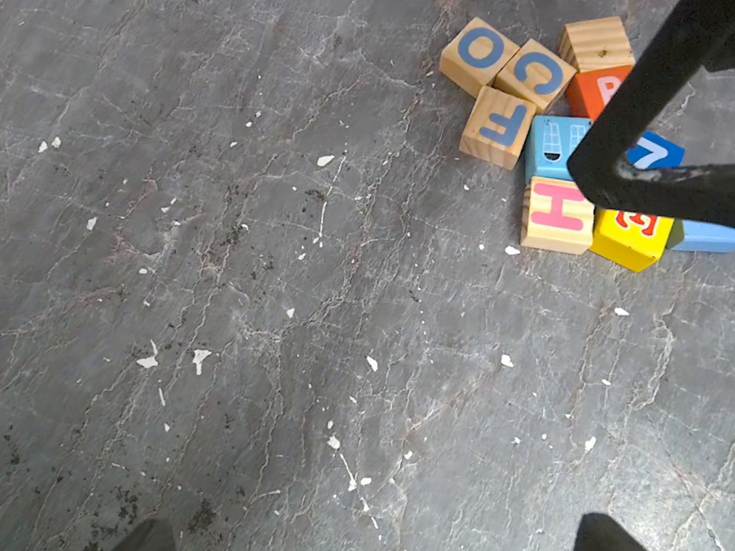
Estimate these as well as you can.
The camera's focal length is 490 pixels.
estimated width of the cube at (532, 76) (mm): 31
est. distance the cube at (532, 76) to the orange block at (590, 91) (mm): 30
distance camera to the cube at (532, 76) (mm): 251
